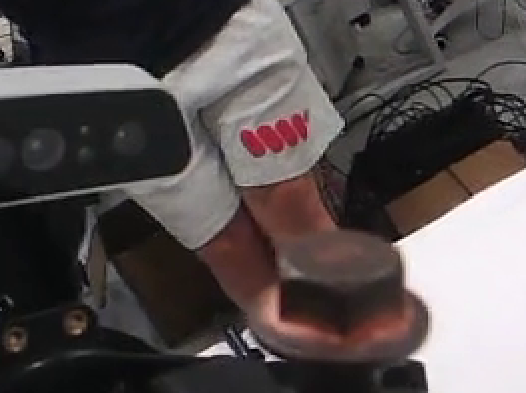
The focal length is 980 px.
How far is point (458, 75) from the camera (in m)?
2.86
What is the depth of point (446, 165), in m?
2.10
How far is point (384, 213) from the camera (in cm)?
205.6
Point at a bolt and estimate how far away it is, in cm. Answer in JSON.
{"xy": [342, 277], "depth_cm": 9.9}
